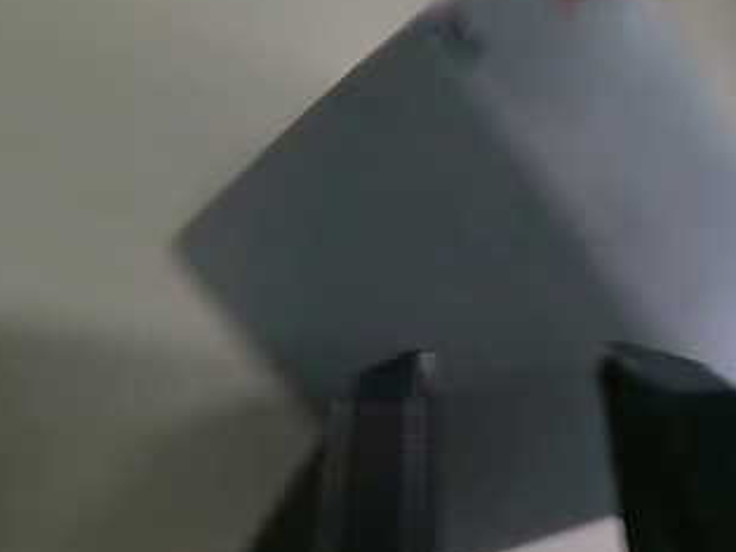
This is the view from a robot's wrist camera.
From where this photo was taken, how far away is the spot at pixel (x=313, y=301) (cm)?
11.2 centimetres

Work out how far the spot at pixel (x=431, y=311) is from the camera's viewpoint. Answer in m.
0.105 metres

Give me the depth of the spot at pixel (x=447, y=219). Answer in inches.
4.0 inches

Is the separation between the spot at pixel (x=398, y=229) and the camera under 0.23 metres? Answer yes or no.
yes

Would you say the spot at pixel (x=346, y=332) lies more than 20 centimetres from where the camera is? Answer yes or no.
no

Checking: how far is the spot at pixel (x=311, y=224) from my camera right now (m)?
0.109 metres

